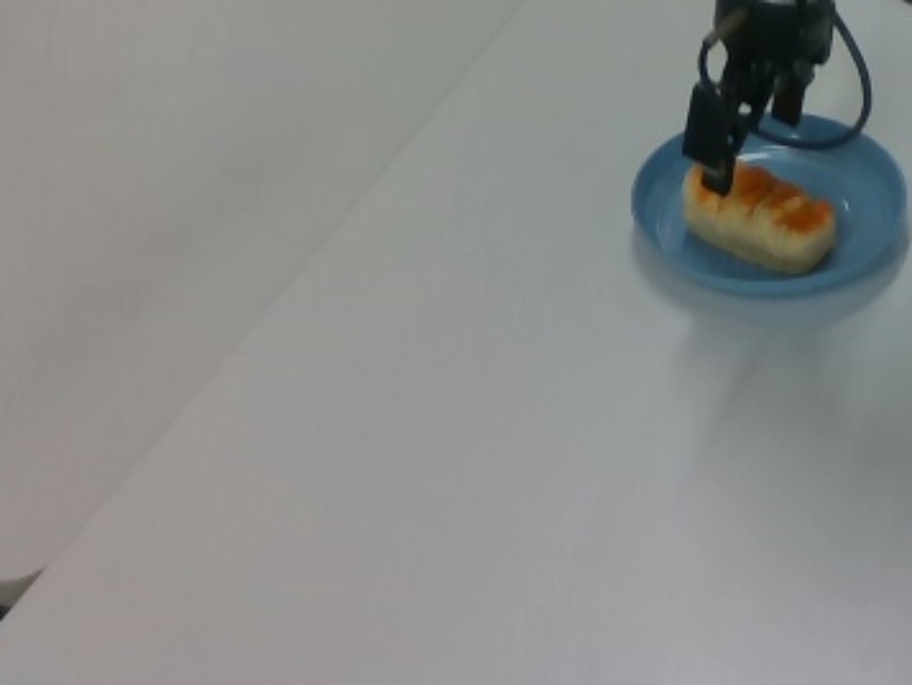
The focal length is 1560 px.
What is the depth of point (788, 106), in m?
1.107
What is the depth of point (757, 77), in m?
1.004
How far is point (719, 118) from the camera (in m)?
0.983
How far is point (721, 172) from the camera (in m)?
1.039
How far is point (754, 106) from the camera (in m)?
1.015
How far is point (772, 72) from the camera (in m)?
1.015
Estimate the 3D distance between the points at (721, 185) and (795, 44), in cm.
12.5
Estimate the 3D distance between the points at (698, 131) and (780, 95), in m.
0.126
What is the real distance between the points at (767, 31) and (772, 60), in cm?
2.3
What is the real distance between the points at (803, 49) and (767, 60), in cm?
2.4
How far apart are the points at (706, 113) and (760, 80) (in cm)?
4.7
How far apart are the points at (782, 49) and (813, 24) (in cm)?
2.5
